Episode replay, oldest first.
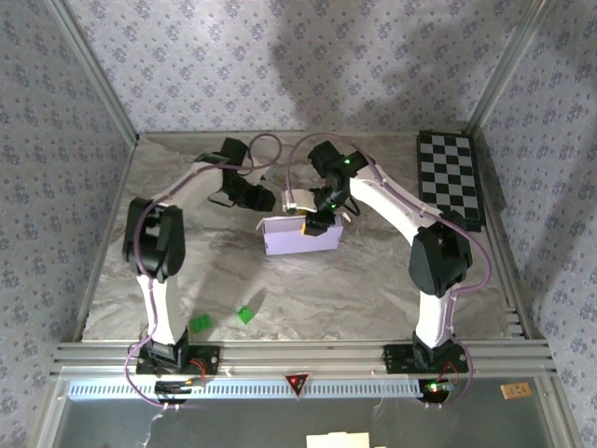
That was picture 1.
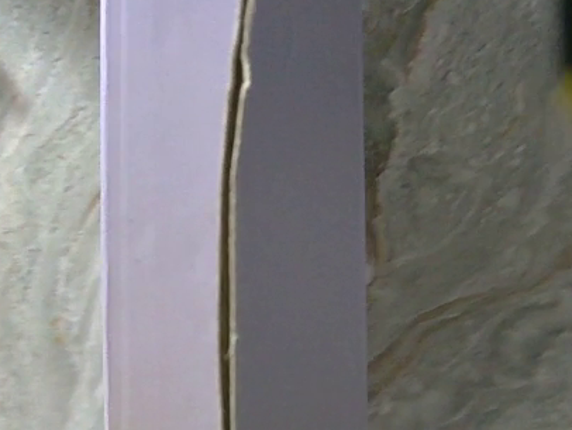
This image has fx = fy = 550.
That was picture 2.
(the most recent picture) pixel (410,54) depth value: 10.0 inches.
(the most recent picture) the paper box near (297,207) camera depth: 3.0 inches.
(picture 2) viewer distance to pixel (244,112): 2.9 inches.
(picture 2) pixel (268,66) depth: 3.0 inches.
